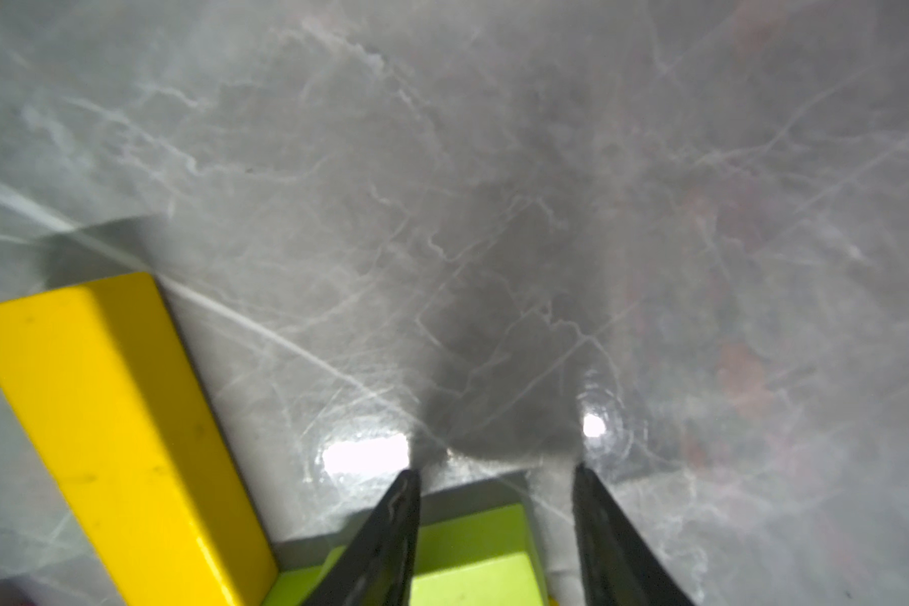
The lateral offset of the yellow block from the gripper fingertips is 3.4in left.
